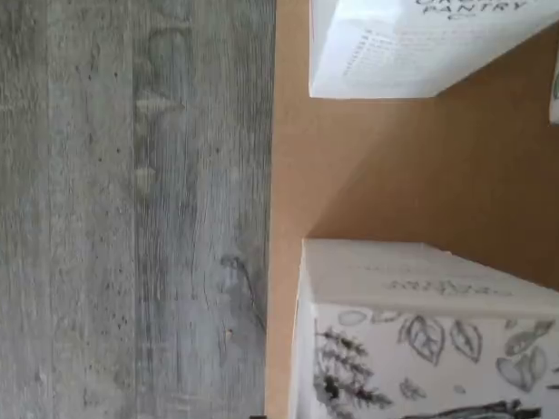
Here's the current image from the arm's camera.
What depth does the camera see pixel <386, 45> at in centimeters? Return JSON.
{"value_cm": 17.6}
Looking at this photo, what's the depth of pixel <159, 122> in centimeters? Return JSON.
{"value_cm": 36.1}
Which is farther away in this picture, pixel <4, 321> or pixel <375, 298>? Return JSON.
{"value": "pixel <4, 321>"}
How far off is pixel <517, 156> from whoever took this picture in centimeters? Return JSON.
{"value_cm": 28.8}
Work out how far pixel <408, 219> is from the camera's viewpoint. [centimeters] Return JSON.
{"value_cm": 29.3}
At what distance from the camera does pixel <362, 137> appear in centimeters? Return JSON.
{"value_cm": 29.2}
How far is pixel <386, 45> from pixel <362, 137> in centimeters? Return JSON.
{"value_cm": 11.8}
